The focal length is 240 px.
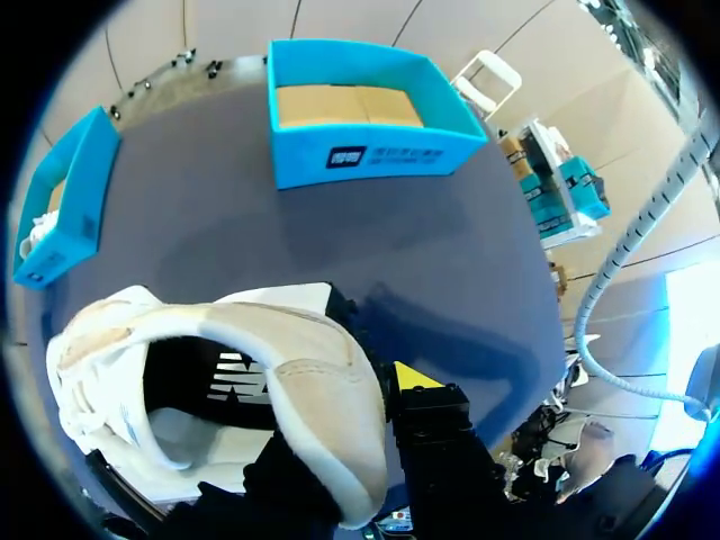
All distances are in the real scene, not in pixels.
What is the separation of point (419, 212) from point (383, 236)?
96 millimetres

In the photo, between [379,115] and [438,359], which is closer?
[438,359]

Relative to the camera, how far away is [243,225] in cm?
32.3

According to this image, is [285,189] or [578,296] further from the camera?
[578,296]

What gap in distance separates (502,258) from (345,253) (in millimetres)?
366

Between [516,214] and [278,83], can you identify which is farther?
[516,214]

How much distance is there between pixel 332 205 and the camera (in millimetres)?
379

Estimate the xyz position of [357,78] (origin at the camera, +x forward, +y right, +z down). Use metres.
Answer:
(0.423, -0.044, -0.481)

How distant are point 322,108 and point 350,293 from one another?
393 millimetres

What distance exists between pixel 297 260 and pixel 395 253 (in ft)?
0.534

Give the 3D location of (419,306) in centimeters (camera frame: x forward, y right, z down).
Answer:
(39.9, 7.5, 5.1)

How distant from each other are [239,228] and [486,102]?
2011 millimetres

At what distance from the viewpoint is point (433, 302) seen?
1.347ft

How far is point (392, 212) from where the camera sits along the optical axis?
1.363 ft

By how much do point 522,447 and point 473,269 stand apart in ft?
6.395

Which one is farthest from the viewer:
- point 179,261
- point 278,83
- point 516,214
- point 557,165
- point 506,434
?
point 557,165

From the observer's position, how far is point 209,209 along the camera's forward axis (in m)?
0.306

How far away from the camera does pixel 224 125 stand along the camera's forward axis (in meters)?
0.331

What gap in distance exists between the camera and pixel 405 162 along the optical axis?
386 mm

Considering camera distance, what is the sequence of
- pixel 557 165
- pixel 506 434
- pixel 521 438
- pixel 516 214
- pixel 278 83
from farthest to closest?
pixel 521 438, pixel 557 165, pixel 516 214, pixel 506 434, pixel 278 83

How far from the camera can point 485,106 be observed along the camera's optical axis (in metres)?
1.344

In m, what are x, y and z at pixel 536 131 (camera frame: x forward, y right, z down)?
(1.010, 0.999, -0.907)

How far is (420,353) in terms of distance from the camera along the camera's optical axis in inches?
15.10
